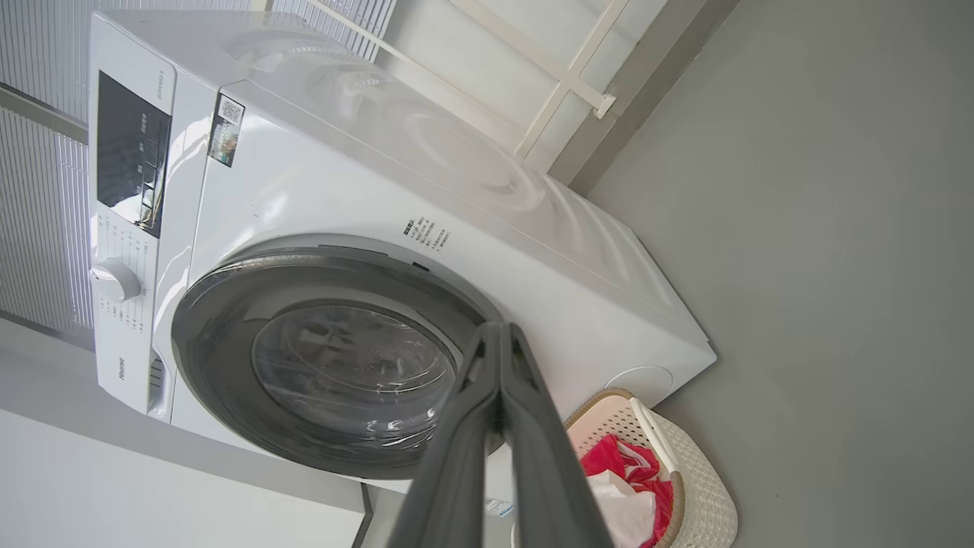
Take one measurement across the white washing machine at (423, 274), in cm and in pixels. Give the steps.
Actual span ≈ 78.2 cm
Edges: (90, 182), (714, 355)
Apparent span = sqrt((714 - 90)^2 + (355 - 182)^2) = 648 px
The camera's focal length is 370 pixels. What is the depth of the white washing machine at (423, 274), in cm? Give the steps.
Depth = focal length * actual span / apparent span = 370 * 78.2 / 648 = 44.7 cm
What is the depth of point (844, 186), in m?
0.468
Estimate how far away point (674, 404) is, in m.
0.559
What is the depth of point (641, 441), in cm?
53.7
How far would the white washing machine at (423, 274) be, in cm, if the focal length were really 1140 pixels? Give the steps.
Depth = focal length * actual span / apparent span = 1140 * 78.2 / 648 = 137.6 cm
